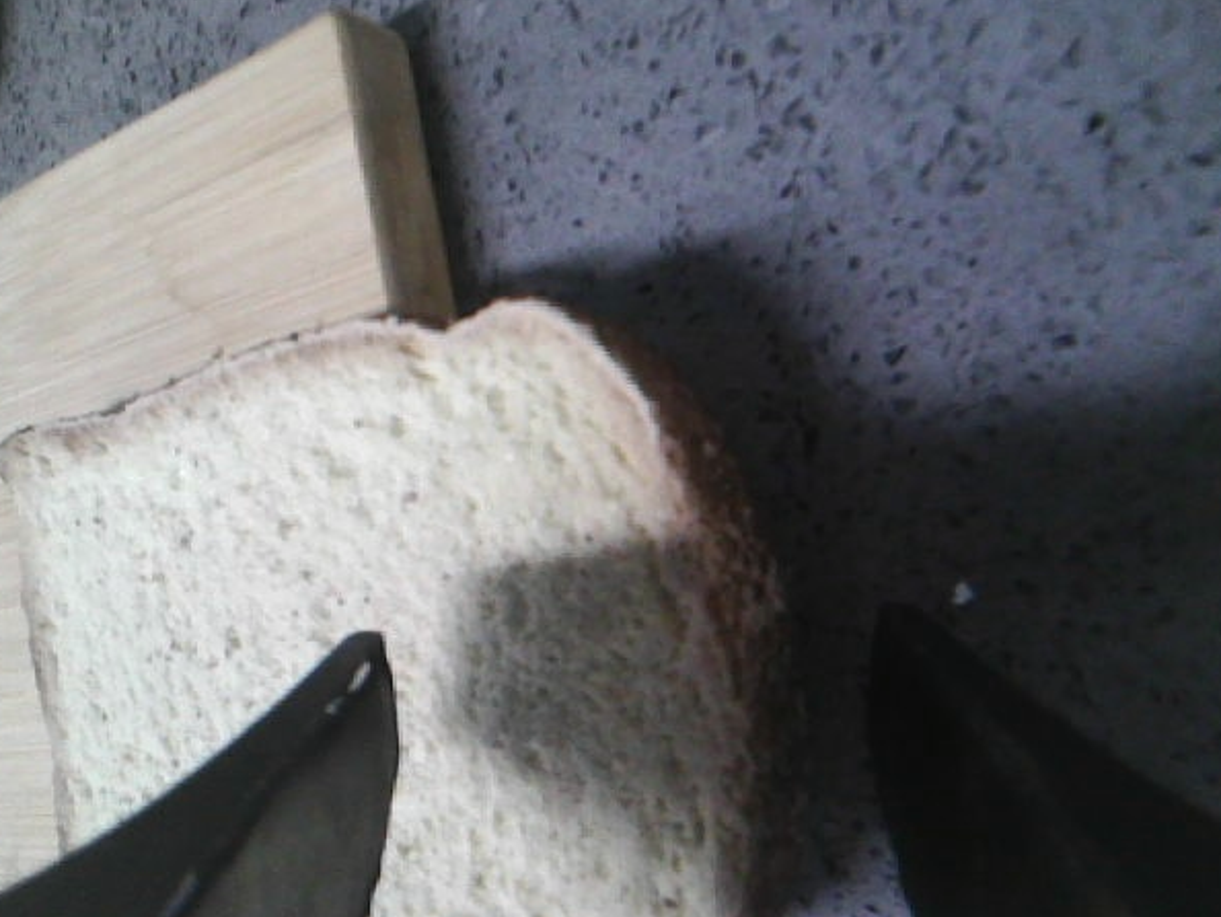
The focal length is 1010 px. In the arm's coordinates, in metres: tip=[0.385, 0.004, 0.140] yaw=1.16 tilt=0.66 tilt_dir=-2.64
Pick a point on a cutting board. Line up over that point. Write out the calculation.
Cutting board: at (253, 212)
Going straight down, the gripper lands at: (676, 685)
Gap right in the image ≈ -0.092 m
Gap up in the image ≈ 0.073 m
Image right, in the arm's axes = (cos(yaw), sin(yaw)) = (cos(1.16), sin(1.16)) = (0.399, 0.917)
Image up, in the arm's axes = (-sin(yaw), cos(yaw)) = (-0.917, 0.399)
Move = gap right * image right + gap up * image up = -0.092 * (0.399, 0.917) + 0.073 * (-0.917, 0.399) = (-0.104, -0.055) m
Goal = tip + move = (0.385, 0.004) + (-0.104, -0.055) = (0.281, -0.051) m
Length of the move = sqrt((-0.104)^2 + (-0.055)^2) = 0.118 m
Lined up to begin with (within 0.02 m)? 0.118 >= 0.02, so no
